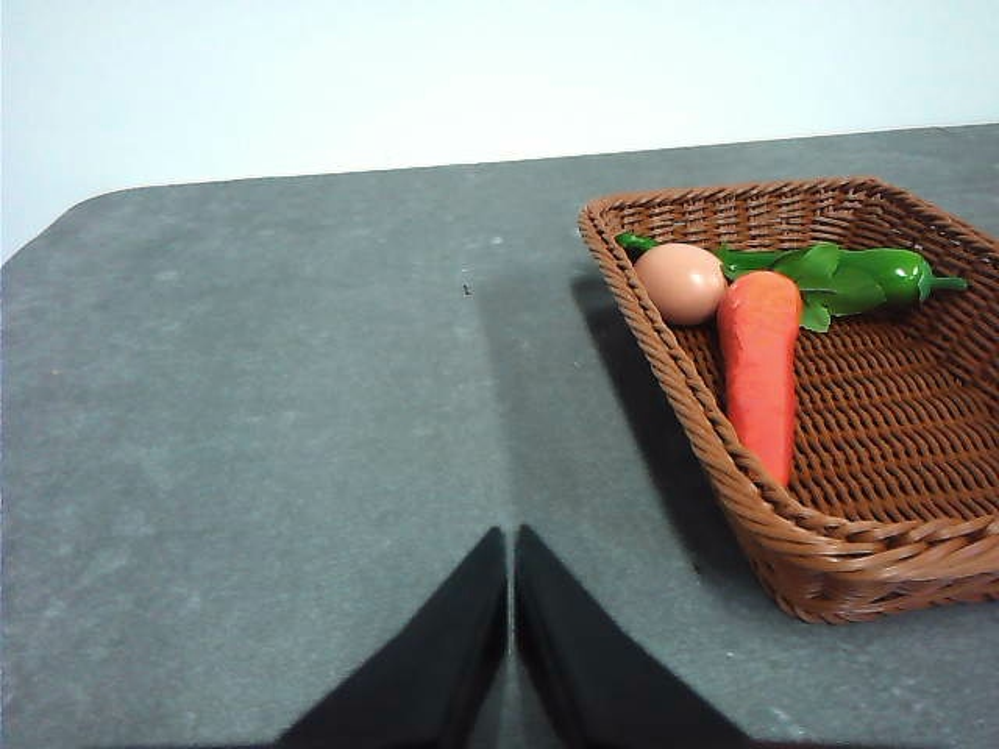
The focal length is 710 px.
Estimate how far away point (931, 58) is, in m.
0.723
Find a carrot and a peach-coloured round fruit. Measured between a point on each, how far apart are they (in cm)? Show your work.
Carrot: pixel (760, 305), depth ≈ 33.3 cm
Peach-coloured round fruit: pixel (681, 276), depth ≈ 37.5 cm
Difference in the image plane ≈ 3.3 cm
Depth difference = 37.5 - 33.3 = 4.2 cm
Straight-line distance = √(difference in the image plane² + depth difference²) = √(3.3² + 4.2²) = 5.3 cm
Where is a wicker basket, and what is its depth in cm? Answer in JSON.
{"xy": [882, 526], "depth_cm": 19.3}
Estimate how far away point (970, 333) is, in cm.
34.5
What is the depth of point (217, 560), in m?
0.279
